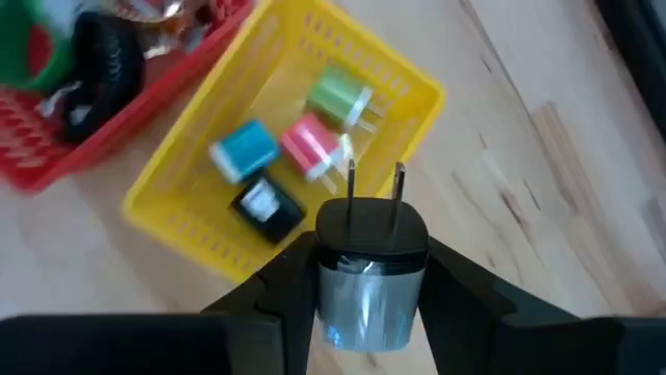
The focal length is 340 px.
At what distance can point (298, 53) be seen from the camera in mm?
227

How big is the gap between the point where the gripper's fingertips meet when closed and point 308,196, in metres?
0.131

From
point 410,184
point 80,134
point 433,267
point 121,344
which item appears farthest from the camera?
point 410,184

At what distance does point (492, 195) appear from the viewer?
25.9 cm

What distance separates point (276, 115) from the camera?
232 mm

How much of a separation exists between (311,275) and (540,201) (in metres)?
0.248

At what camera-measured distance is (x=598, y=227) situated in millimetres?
273

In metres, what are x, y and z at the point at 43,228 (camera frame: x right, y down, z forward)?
(-0.186, 0.025, 0.215)

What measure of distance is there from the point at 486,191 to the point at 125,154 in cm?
25.8

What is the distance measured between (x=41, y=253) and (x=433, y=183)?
269 millimetres

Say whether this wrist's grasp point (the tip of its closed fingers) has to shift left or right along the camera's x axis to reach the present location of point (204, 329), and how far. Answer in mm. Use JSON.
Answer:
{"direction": "left", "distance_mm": 24}

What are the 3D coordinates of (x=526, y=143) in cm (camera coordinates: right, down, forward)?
(15.1, -3.6, 26.2)

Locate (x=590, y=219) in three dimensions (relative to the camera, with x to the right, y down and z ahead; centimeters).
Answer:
(20.9, 2.4, 27.2)

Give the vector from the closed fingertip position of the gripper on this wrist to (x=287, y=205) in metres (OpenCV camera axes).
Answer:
(-0.038, -0.009, 0.095)

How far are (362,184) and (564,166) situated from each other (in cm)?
17.4

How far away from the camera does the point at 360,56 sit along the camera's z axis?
0.202 m

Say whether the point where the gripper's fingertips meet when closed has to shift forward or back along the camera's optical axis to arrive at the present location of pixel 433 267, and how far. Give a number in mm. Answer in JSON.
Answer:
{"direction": "back", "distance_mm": 25}

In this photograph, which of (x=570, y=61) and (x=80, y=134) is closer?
(x=80, y=134)

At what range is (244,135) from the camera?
0.181 meters

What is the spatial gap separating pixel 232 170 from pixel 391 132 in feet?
0.361

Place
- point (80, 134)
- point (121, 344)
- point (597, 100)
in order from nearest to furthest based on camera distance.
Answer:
1. point (121, 344)
2. point (80, 134)
3. point (597, 100)

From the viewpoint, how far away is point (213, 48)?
7.00 inches

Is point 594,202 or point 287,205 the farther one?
point 594,202

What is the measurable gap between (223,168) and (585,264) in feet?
0.946

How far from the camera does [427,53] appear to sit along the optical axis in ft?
0.815

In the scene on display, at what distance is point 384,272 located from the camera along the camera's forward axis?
82 millimetres

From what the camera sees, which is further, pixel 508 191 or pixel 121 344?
pixel 508 191
